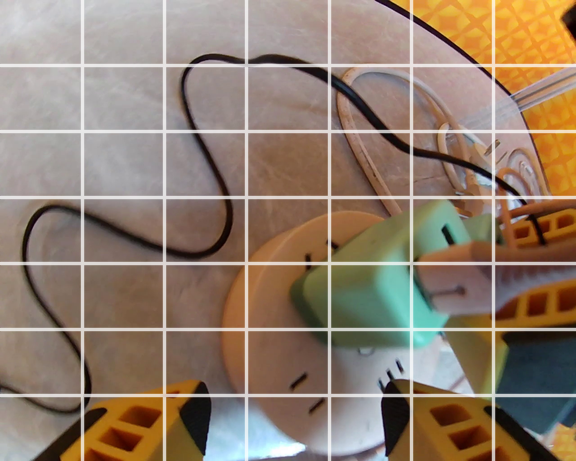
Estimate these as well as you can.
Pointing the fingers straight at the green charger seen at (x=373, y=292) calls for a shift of 22mm to the right and 45mm up.
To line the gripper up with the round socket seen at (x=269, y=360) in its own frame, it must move 7mm up.
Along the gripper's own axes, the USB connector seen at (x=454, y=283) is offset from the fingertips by 37mm to the right, 51mm up and 19mm back.
